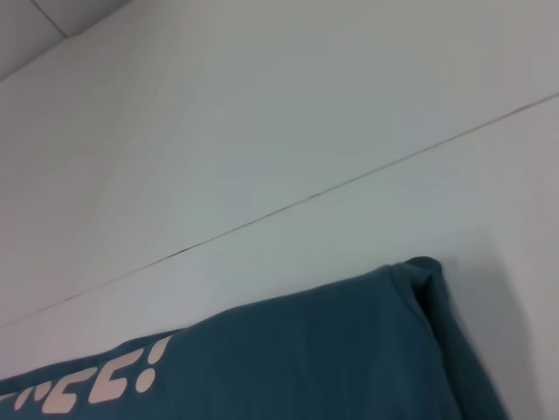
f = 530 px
how far away is the spot at (162, 195) from the camera in this shot
(Unit: centimeters) Reply in plain English. Answer: Roughly 45.5 cm.
how far away is the shirt at (305, 359) from the camera in this shot
(Unit: centimeters) Reply in plain English. Answer: Roughly 24.1 cm.
how far away is the spot at (224, 171) from the camera in this shot
(Unit: centimeters) Reply in plain English. Answer: Roughly 42.8 cm.
how far away is the spot at (366, 296) from the camera in this shot
(Unit: centimeters) Reply in plain English. Answer: Roughly 24.4 cm.
how far away is the spot at (28, 54) from the camera in this shot
(Unit: centimeters) Reply in plain English. Answer: Roughly 93.1 cm.
how far away is the spot at (480, 209) from the camera in this shot
(Unit: centimeters) Reply in plain English. Answer: Roughly 28.2 cm.
